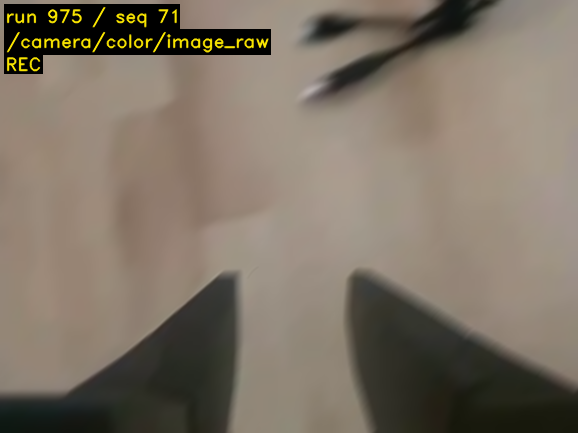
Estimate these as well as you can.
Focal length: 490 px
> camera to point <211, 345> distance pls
7.0 cm.
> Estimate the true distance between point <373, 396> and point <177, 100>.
23.5 cm.
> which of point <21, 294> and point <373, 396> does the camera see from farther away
Point <21, 294>.
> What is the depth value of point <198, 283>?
26.6 cm.
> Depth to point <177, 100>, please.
28.7 cm.
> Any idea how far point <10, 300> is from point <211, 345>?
27.1 cm.
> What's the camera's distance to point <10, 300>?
28.6 cm.
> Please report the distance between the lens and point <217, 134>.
27.8 cm.
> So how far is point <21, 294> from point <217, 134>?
15.4 cm.
